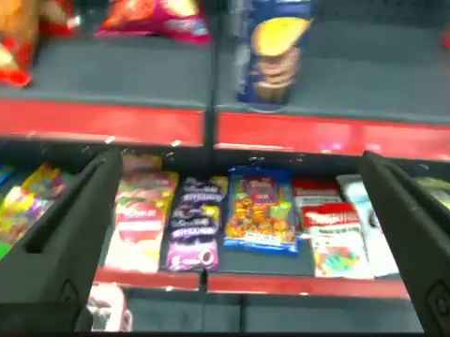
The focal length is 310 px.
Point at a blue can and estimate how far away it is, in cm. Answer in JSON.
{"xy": [275, 19], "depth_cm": 27.7}
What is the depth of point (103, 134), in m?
0.35
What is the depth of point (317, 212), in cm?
70.8
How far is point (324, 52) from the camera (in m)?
0.47
